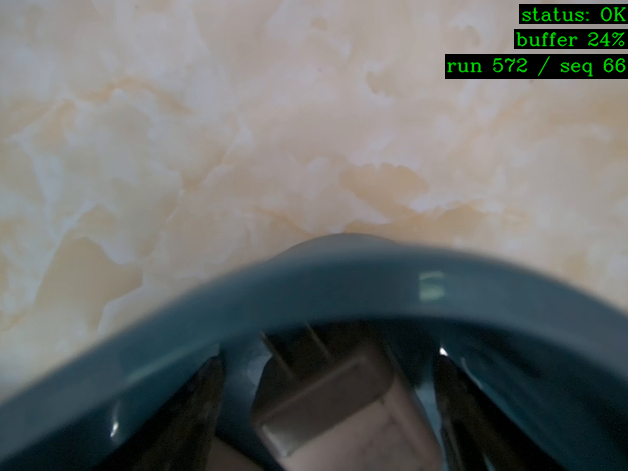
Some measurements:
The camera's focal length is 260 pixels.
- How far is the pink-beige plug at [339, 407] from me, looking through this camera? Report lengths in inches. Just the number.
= 2.7
